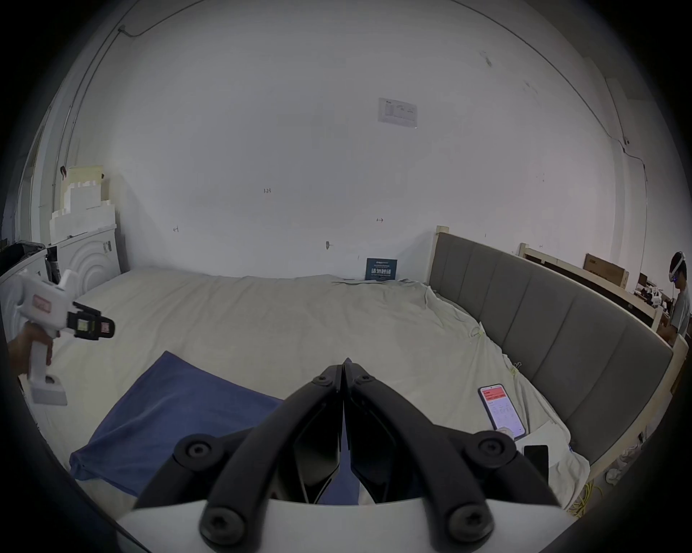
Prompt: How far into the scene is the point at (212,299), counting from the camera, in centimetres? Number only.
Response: 72.6

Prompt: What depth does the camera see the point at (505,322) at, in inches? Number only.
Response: 19.3

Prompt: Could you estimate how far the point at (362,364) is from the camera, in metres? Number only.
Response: 0.487

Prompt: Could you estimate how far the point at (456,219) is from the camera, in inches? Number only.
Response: 42.6

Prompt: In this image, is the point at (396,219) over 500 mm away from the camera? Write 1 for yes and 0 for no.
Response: 1

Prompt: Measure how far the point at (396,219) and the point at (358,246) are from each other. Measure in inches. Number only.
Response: 10.1

